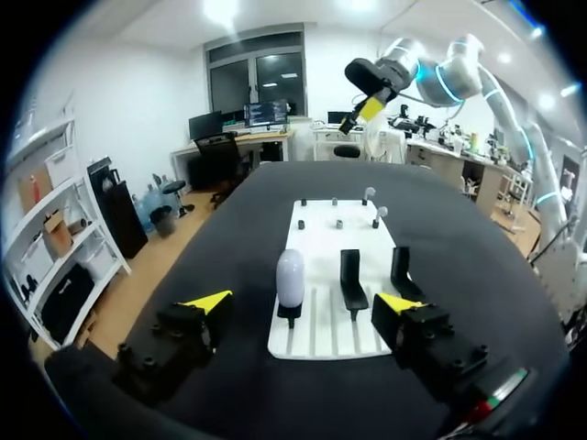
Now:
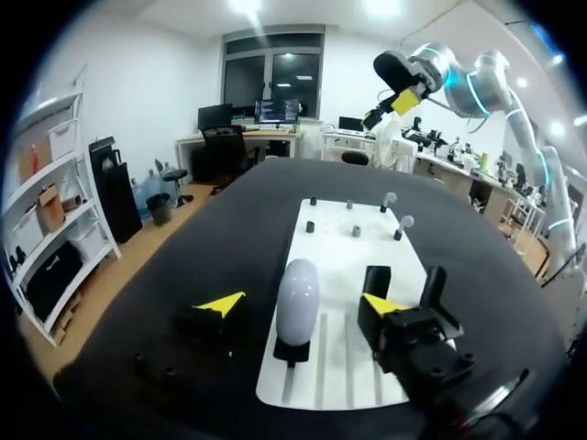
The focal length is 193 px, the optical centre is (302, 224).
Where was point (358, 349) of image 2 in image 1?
[339, 312]
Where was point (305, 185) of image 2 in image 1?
[296, 188]
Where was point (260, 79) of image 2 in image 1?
[245, 83]
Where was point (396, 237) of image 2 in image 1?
[374, 226]
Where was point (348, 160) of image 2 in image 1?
[340, 154]
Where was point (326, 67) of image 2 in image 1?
[308, 64]
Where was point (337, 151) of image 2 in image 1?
[329, 146]
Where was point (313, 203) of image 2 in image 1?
[303, 204]
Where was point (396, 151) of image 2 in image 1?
[384, 142]
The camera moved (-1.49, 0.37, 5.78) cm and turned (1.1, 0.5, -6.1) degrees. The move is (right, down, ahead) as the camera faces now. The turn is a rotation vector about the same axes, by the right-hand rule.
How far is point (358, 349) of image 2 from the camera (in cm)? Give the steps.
In image 1: (339, 312)
Lens distortion: too large to triangulate
Estimated depth ≈ 11.3 cm
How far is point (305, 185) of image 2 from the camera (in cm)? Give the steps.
In image 1: (296, 188)
Lens distortion: small
Without the rotation = (296, 188) rotated by (-1.1, -0.5, 6.1) degrees = (298, 191)
Shift in x = 298 − 305 = -7 px, too small to triangulate
Estimated depth ≈ 41.5 cm
